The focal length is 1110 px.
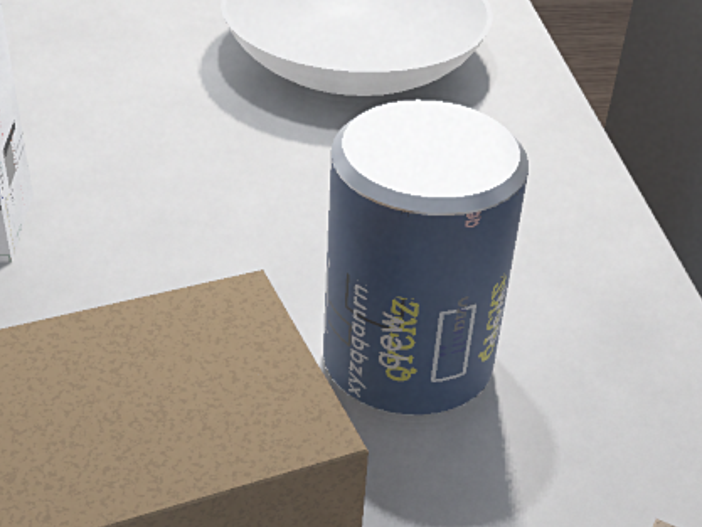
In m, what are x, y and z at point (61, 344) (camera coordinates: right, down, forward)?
(-0.099, 0.028, 0.379)

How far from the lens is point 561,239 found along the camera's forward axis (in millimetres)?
557

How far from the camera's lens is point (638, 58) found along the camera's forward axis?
2.955 feet

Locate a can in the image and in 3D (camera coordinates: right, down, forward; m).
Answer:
[420,255], at (0.025, -0.003, 0.400)

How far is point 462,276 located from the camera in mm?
409

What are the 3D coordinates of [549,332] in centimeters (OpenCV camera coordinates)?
(9.0, 3.1, 50.2)

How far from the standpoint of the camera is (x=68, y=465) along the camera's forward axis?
1.108 feet

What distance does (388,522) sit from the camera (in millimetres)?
413

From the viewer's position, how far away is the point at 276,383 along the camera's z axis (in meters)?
0.369

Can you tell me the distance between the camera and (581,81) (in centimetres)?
200.6

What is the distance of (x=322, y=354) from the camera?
0.484 m

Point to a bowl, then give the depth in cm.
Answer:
(356, 19), 72.3 cm
